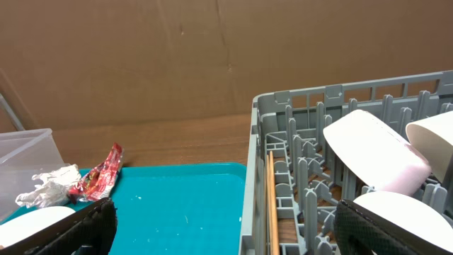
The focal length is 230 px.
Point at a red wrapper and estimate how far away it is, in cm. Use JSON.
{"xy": [95, 185], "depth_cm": 42.3}
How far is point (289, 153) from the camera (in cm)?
40.6
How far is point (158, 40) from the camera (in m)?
0.591
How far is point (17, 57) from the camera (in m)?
0.709
